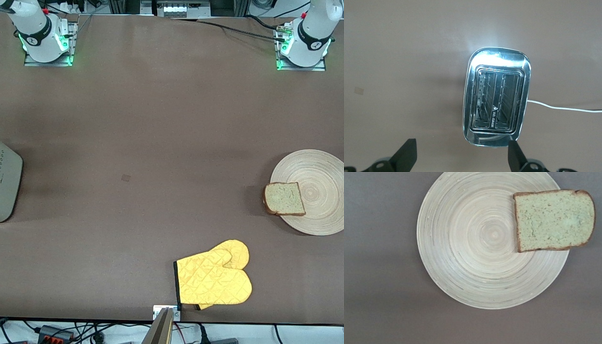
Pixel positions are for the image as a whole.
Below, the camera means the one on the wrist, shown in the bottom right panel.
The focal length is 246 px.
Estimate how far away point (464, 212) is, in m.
0.49
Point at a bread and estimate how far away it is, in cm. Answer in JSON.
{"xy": [554, 219], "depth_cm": 45.4}
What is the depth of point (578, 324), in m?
0.55
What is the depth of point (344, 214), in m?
0.51
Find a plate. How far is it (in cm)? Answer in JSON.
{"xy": [483, 234], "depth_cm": 50.6}
